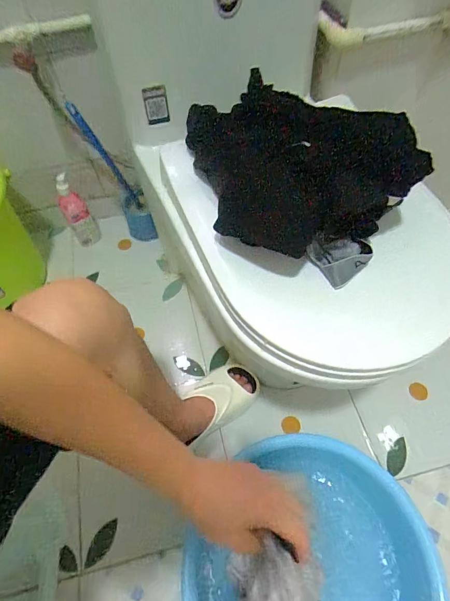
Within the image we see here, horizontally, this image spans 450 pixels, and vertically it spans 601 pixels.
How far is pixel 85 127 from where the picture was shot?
77.9 centimetres

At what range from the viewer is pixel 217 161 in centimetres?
50.8

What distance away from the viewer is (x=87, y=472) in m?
0.703

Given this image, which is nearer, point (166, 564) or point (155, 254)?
point (166, 564)

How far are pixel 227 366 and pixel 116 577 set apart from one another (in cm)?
43.8

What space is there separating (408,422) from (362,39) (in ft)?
2.403

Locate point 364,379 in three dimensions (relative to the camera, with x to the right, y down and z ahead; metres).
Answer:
(0.163, 0.092, 0.409)

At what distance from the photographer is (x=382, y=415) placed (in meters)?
0.763

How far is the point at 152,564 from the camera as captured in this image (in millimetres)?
641

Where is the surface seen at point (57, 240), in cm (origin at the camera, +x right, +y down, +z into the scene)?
(-49.2, -17.8, 102.9)

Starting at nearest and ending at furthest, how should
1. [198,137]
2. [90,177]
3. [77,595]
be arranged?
[198,137] < [77,595] < [90,177]

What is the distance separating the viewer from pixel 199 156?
523 mm

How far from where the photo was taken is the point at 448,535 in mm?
650

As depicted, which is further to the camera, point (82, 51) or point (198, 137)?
point (82, 51)

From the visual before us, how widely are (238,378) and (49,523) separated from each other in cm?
45.8

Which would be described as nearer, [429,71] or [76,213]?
[429,71]

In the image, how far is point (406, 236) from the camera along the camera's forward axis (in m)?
0.459

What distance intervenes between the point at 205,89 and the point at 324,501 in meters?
0.866

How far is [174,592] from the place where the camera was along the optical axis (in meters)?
0.617

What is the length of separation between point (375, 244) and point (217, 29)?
411 mm

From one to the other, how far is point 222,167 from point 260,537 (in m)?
0.449

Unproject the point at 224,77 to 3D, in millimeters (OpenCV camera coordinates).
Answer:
(-2, -471, 738)

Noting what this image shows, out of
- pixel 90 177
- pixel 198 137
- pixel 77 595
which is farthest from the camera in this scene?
pixel 90 177
